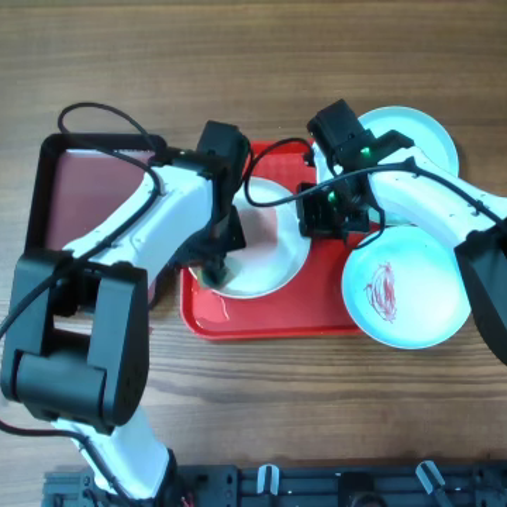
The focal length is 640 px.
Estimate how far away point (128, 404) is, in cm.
49.4
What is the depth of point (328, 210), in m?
0.827
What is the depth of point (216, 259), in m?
0.835
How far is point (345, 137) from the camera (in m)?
0.751
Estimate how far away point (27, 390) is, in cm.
47.4
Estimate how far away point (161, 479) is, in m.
0.679
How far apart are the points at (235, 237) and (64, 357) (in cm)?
37.5
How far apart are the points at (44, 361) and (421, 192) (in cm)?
35.3
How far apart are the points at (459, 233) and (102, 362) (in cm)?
30.2
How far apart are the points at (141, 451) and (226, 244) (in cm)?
29.1
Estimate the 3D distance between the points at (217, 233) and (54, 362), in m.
0.306
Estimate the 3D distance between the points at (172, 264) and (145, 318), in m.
0.315
